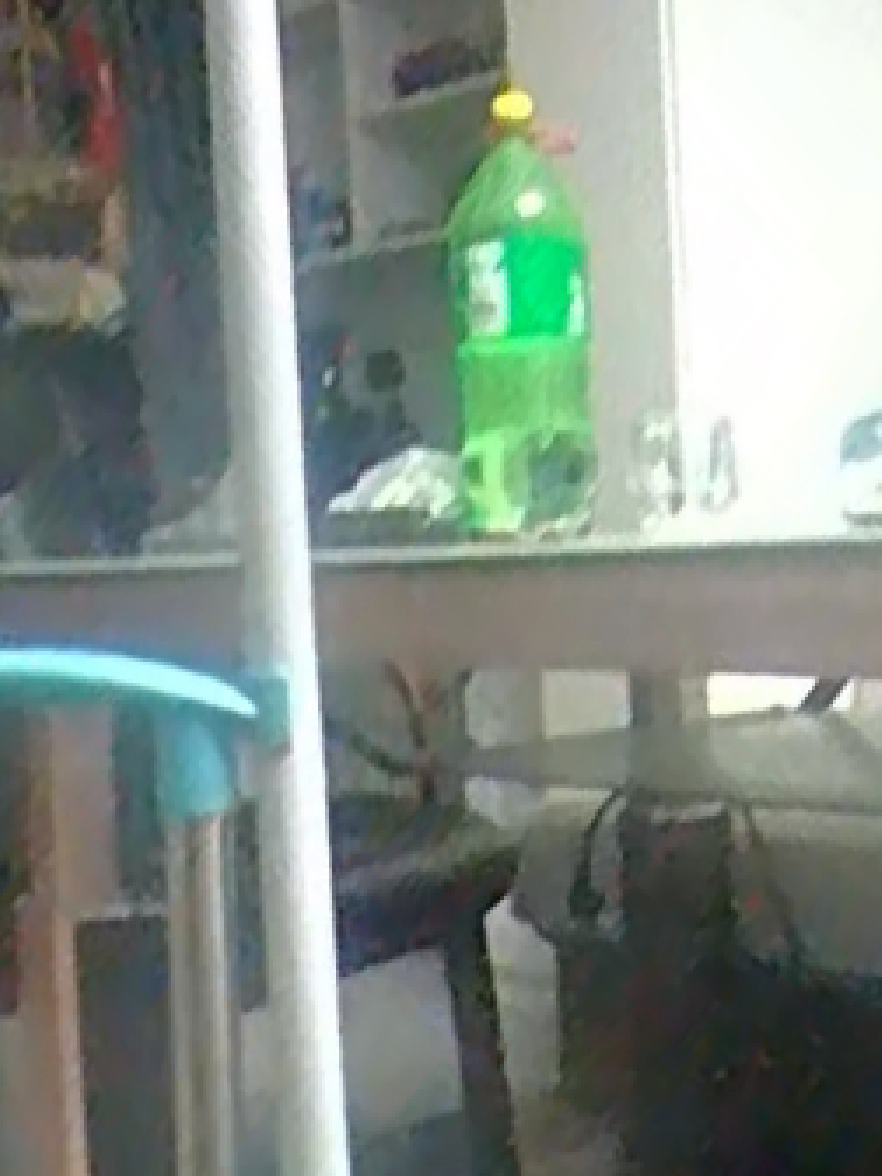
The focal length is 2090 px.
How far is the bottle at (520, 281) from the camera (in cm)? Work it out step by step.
Endpoints: (512, 84), (526, 537)
Physical size ≈ 32.9 cm
Size in the image = √((526 - 512)² + (537 - 84)²) = 453 px
Distance = focal length · physical size / size in the image = 2090 · 32.9 / 453 = 151.8 cm
